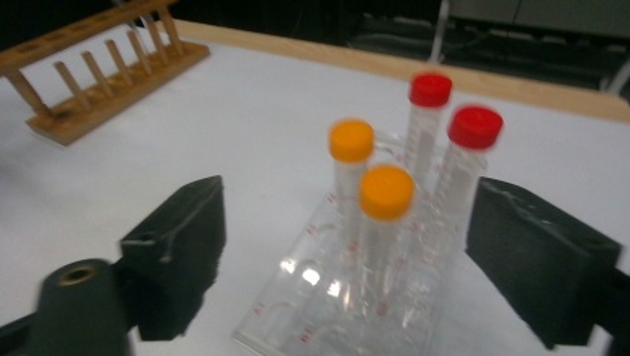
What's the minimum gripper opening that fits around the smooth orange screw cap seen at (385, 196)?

Approx. 0.7 inches

